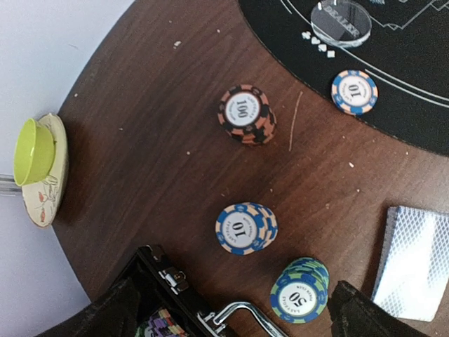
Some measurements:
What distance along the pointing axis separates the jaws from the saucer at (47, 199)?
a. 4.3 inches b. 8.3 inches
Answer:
b
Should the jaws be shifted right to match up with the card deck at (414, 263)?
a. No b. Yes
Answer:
b
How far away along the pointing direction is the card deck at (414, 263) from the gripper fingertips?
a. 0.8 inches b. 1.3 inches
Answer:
b
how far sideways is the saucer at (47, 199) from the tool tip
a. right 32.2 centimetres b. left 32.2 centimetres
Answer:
b
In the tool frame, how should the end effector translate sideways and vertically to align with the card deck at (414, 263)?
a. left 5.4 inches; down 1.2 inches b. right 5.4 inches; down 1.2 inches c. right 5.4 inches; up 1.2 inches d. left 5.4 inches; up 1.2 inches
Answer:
b
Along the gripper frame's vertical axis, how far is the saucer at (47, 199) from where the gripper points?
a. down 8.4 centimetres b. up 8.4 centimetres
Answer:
a
